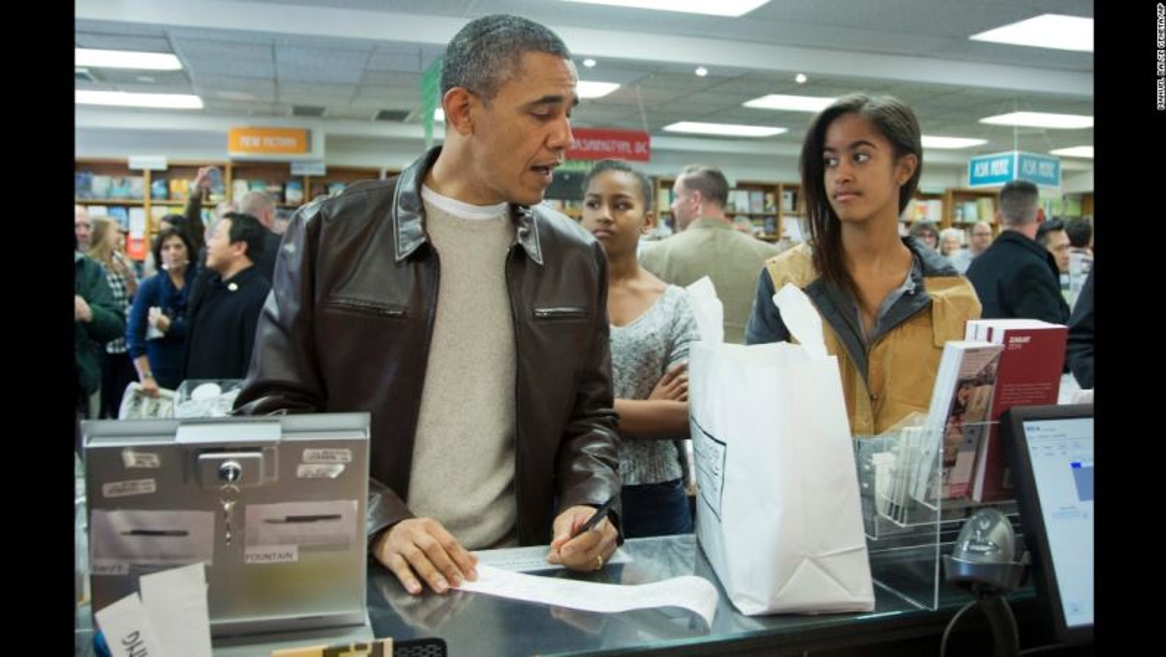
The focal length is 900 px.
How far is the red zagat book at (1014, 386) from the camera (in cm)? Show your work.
Edges: (1002, 319), (1002, 500)
Actual span: about 24.8 cm
Span in the image = 500 - 319 = 181 px
Depth = focal length * actual span / span in the image = 900 * 24.8 / 181 = 123.3 cm
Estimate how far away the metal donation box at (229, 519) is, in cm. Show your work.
Edges: (87, 524), (366, 524)
Actual span: about 29.1 cm
Span in the image = 366 - 87 = 279 px
Depth = focal length * actual span / span in the image = 900 * 29.1 / 279 = 93.9 cm
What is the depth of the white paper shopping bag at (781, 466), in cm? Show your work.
Edges: (707, 278), (753, 615)
Actual span: about 40.7 cm
Span in the image = sqrt((753 - 707)^2 + (615 - 278)^2) = 340 px
Depth = focal length * actual span / span in the image = 900 * 40.7 / 340 = 107.7 cm
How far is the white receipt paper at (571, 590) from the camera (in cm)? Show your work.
Edges: (461, 584), (716, 612)
Actual span: about 33.0 cm
Span in the image = sqrt((716 - 461)^2 + (612 - 584)^2) = 257 px
Depth = focal length * actual span / span in the image = 900 * 33.0 / 257 = 115.6 cm
